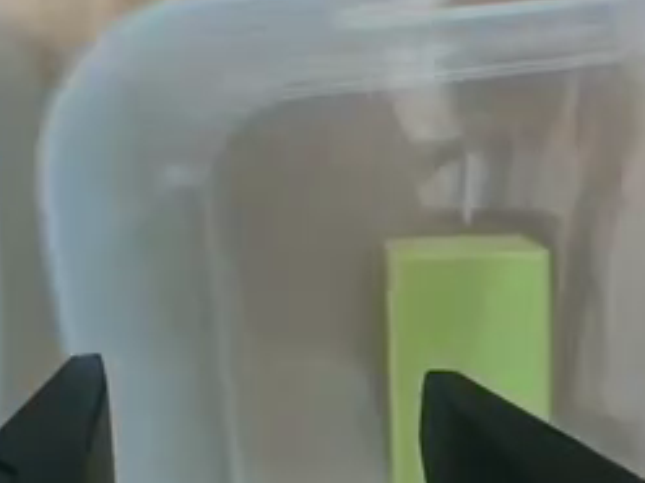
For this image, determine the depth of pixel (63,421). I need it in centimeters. About 7.8 centimeters from the camera.
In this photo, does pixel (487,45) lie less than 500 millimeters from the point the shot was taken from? yep
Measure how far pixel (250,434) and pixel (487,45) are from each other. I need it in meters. Close to 0.100 meters.
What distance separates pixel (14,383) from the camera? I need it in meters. 0.196 meters from the camera.
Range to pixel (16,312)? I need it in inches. Roughly 7.6 inches.
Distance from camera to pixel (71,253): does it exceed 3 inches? yep
